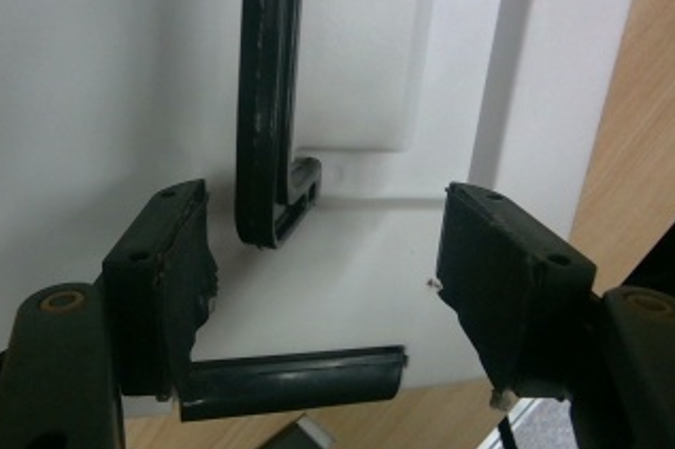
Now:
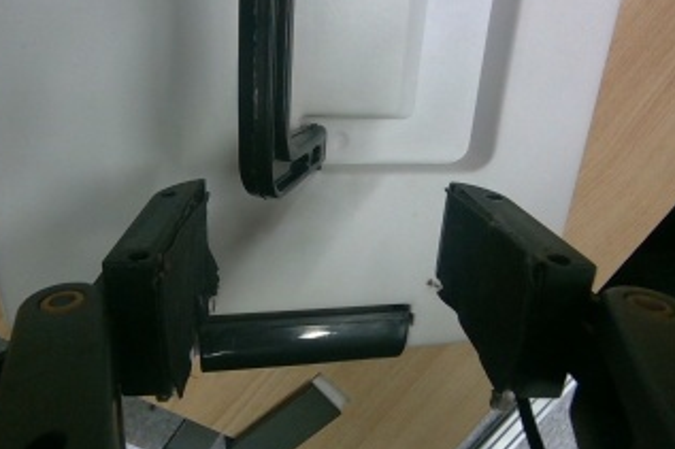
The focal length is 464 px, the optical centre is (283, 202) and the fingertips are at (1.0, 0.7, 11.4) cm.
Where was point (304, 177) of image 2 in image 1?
[301, 219]
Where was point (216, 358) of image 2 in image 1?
[199, 405]
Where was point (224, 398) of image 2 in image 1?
[202, 444]
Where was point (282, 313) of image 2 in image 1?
[271, 358]
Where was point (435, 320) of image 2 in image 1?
[429, 361]
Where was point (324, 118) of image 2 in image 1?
[319, 151]
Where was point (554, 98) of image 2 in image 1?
[557, 129]
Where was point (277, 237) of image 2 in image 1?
[269, 276]
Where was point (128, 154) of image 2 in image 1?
[107, 167]
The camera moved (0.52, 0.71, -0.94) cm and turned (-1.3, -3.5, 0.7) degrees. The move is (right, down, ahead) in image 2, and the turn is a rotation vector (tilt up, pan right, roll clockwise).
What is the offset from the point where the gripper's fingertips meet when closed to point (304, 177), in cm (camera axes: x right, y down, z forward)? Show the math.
Match in image 1: (301, 219)
Lens distortion: small
Without the rotation = (301, 219) rotated by (1.3, 3.5, -0.7) degrees = (330, 208)
Parallax in y = 208 - 177 = 31 px
Pixels from centre = 208 - 202 = 6 px
Depth = (focal length * move down - pixels from centre * move ahead) / parallax = (464 * 0.71 - 6 * (-0.94)) / 31 = (329.44 - (-5.64)) / 31 = 335.08 / 31 = 10.8 cm
Right of the camera = (x - centre x) * depth / focal length = (304 - 283) * 10.8 / 464 = 0.5 cm
Down from the camera = (y - centre y) * depth / focal length = (177 - 202) * 10.8 / 464 = -0.6 cm
From the fingertips = (right, down, depth) - fingertips = (0.5, -0.6, 10.8) - (1.0, 0.7, 11.4) = (-0.5, -1.3, -0.6) cm
Between the fingers? maybe
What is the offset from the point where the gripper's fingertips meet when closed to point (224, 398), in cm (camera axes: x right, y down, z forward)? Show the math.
Match in image 1: (202, 444)
Lens distortion: small
Without the rotation = (202, 444) rotated by (1.3, 3.5, -0.7) degrees = (235, 430)
Parallax in y = 430 - 398 = 32 px
Pixels from centre = 430 - 202 = 228 px
Depth = (focal length * move down - pixels from centre * move ahead) / parallax = (464 * 0.71 - 228 * (-0.94)) / 32 = (329.44 - (-214.32)) / 32 = 543.76 / 32 = 17.0 cm
Right of the camera = (x - centre x) * depth / focal length = (224 - 283) * 17.0 / 464 = -2.2 cm
Down from the camera = (y - centre y) * depth / focal length = (398 - 202) * 17.0 / 464 = 7.2 cm
From the fingertips = (right, down, depth) - fingertips = (-2.2, 7.2, 17.0) - (1.0, 0.7, 11.4) = (-3.2, 6.5, 5.6) cm
Between the fingers? no
